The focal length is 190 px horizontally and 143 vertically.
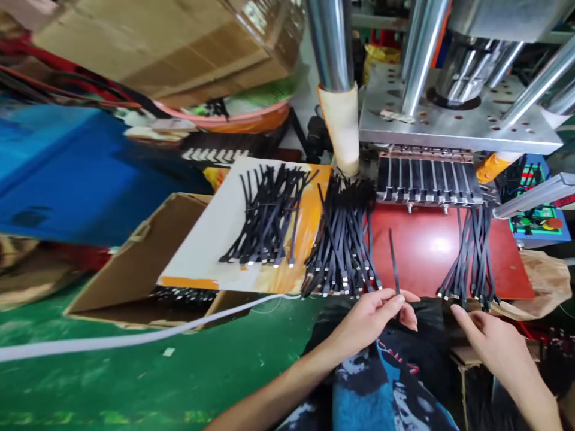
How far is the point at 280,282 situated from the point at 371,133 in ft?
1.19

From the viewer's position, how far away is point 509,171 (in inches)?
13.69

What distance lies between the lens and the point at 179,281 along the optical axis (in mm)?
463

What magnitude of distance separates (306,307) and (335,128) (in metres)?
1.19

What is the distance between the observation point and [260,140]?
25.91 inches

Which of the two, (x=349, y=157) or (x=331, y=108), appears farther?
(x=349, y=157)

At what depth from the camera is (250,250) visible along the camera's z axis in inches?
16.37

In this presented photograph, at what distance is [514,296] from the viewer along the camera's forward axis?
0.696 feet

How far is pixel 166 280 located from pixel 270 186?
29.5cm

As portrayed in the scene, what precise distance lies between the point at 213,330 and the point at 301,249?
114.4 cm

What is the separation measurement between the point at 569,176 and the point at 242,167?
0.67m

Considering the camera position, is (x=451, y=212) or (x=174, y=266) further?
(x=174, y=266)

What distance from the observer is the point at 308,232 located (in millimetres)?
420

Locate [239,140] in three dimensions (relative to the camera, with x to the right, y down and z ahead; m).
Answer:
(-0.123, -0.285, 0.660)

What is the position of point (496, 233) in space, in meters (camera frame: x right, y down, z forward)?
(0.452, 0.058, 0.279)

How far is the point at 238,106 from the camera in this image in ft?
2.04

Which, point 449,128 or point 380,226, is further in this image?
point 380,226

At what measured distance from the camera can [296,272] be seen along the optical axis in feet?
1.26

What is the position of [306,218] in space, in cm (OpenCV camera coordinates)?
(3.8, 0.9, 43.7)

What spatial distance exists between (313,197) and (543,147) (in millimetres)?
422

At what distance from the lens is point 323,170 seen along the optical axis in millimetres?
492
